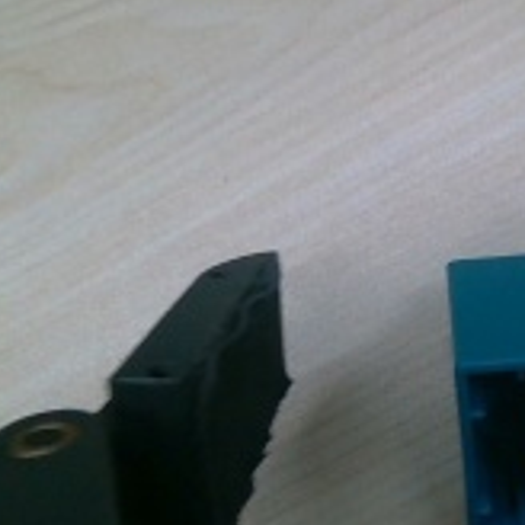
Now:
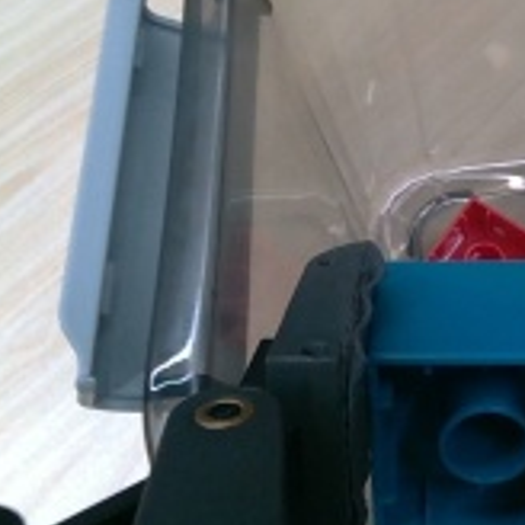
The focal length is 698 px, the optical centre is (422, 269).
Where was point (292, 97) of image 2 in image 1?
out of view
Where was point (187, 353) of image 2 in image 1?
moved
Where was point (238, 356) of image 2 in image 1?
on the gripper
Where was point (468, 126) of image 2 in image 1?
out of view
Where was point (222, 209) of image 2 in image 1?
moved
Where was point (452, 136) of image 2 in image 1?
out of view
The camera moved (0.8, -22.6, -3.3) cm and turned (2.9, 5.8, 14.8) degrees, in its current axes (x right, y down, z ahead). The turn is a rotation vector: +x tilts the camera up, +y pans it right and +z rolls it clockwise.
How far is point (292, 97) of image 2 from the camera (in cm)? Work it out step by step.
In image 1: out of view, so can't triangulate
Depth by eye: about 17.4 cm
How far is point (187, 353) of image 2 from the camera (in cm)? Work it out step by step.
In image 1: it moved, so can't triangulate
Depth by eye: about 10.8 cm
